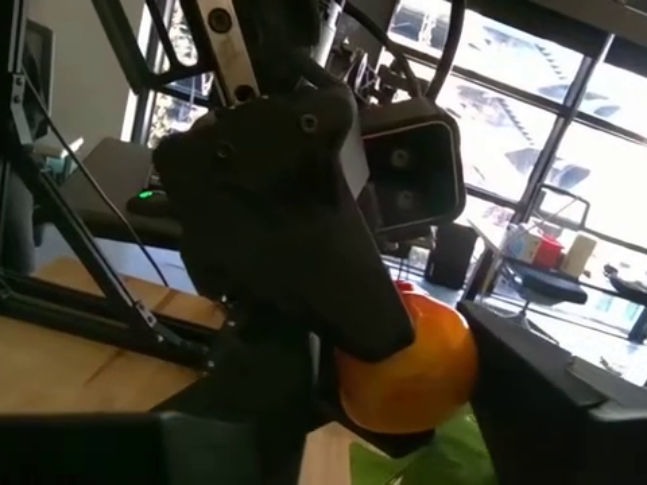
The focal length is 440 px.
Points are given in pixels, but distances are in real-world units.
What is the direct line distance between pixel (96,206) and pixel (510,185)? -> 3.300 metres.
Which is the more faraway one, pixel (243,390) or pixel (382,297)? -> Pixel (382,297).
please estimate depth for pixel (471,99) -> 3.276 metres.
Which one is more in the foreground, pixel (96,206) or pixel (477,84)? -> Pixel (96,206).
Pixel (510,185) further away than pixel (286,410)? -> Yes.
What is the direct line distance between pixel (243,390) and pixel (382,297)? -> 0.034 metres.
